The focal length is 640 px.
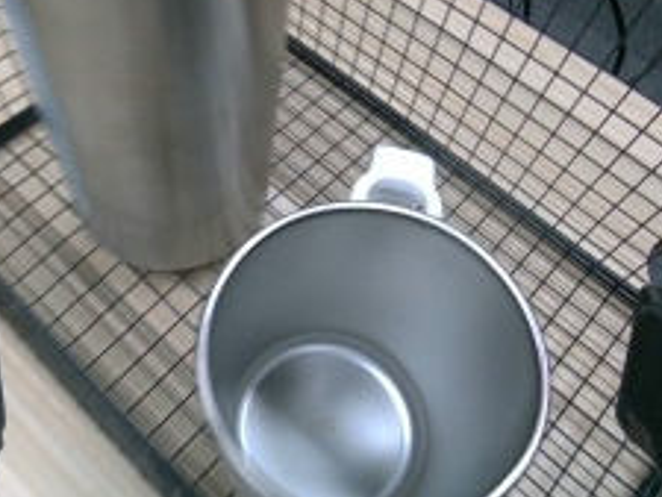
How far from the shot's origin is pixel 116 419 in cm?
24.4

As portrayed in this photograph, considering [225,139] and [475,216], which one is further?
[475,216]

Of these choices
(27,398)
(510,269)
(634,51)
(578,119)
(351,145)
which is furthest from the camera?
(634,51)

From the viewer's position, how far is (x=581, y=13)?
143.2 centimetres

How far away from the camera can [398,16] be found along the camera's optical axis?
0.381 meters

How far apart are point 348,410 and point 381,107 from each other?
0.553ft

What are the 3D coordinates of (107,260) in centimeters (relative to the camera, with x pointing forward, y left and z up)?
(28.1, 10.2, -0.5)

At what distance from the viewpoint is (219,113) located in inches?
7.66

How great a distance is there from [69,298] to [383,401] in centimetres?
14.1

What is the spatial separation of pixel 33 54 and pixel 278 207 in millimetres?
153

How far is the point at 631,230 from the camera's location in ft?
1.095

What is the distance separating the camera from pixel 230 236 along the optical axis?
0.269 m

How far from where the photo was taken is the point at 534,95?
367 mm

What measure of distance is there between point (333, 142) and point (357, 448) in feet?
0.515

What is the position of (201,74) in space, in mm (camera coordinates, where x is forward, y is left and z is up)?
(177, 37, 49)

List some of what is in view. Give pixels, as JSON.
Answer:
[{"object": "open steel cup", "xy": [375, 363]}]

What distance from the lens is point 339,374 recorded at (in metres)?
0.252

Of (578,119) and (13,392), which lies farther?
(578,119)
